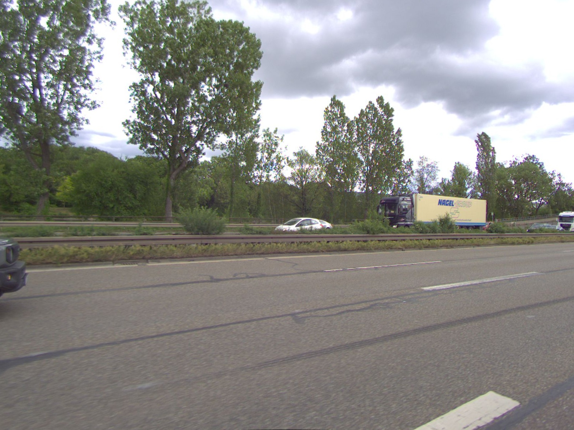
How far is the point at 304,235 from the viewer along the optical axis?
50.6ft

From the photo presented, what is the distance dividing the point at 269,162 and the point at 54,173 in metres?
23.4

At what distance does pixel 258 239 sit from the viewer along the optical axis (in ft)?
46.2

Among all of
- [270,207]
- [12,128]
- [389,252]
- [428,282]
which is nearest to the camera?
[428,282]

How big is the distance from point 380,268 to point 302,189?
39597 millimetres

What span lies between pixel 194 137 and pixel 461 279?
29234mm

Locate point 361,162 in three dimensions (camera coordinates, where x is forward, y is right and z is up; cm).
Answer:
(5373, 1138, 772)

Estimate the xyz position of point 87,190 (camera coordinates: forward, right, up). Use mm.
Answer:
(32602, -18402, 2206)

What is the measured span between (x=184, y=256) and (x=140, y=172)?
1020 inches

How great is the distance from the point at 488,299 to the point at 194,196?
3480 cm

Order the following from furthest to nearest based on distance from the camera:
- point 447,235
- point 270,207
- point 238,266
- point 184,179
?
point 270,207, point 184,179, point 447,235, point 238,266

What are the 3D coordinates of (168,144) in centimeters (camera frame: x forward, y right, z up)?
(3632, -1212, 693)

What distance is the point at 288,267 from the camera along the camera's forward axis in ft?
33.6

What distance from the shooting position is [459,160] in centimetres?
7492

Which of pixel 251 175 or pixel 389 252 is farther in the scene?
pixel 251 175

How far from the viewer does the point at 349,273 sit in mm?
9215

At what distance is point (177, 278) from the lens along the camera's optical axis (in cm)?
818

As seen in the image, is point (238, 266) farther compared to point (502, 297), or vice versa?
point (238, 266)

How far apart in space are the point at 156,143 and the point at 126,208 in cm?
738

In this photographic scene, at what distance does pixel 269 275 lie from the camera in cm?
877

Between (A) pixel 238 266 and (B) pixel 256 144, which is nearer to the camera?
(A) pixel 238 266

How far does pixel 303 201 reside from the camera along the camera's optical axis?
48964 millimetres

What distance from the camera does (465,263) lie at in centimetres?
1217
